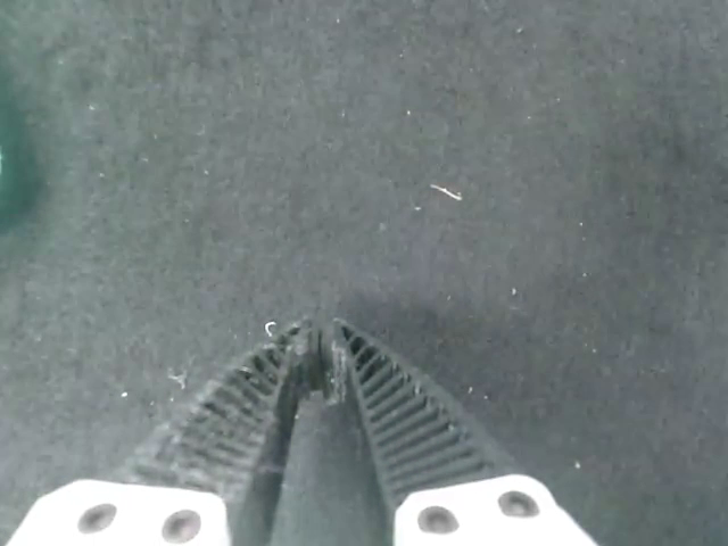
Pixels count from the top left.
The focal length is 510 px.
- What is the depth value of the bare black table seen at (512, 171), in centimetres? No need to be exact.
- approximately 16 cm
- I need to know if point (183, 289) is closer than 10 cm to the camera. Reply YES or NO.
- NO
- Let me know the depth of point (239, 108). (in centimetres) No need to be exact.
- approximately 15 cm
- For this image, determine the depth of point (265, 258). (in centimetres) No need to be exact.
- approximately 15 cm
